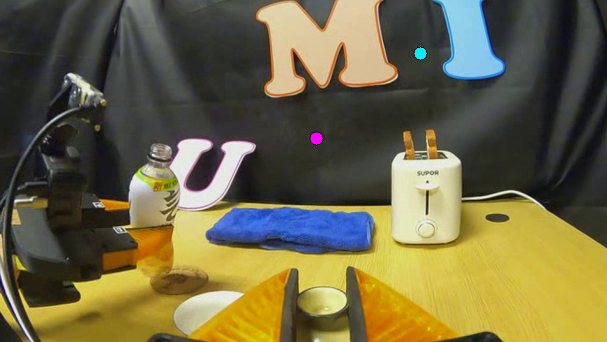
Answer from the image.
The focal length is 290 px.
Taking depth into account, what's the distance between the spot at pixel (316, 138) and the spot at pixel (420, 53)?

15.4 in.

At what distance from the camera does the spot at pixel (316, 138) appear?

31.1 in.

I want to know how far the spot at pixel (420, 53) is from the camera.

24.4 in.

